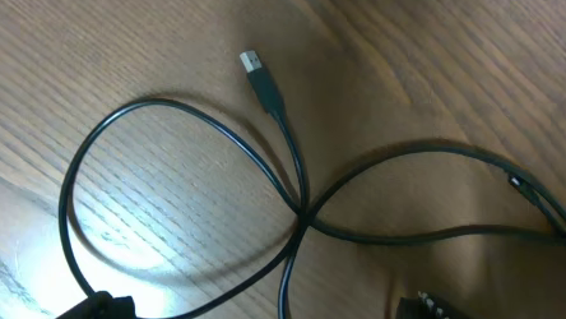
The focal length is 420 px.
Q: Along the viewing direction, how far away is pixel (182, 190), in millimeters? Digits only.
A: 259
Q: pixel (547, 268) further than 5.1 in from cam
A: yes
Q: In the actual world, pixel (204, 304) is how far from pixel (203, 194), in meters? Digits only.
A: 0.072
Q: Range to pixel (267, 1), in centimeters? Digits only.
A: 26.2
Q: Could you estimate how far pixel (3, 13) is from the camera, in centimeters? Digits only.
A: 23.5
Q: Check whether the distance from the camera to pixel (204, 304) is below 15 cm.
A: no
